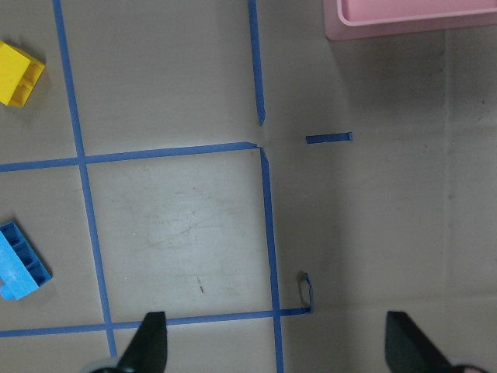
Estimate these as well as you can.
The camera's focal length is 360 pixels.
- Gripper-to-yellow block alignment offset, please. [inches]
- Left 11.3 inches and up 6.5 inches.
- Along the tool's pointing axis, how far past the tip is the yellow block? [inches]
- ~11.2 inches.
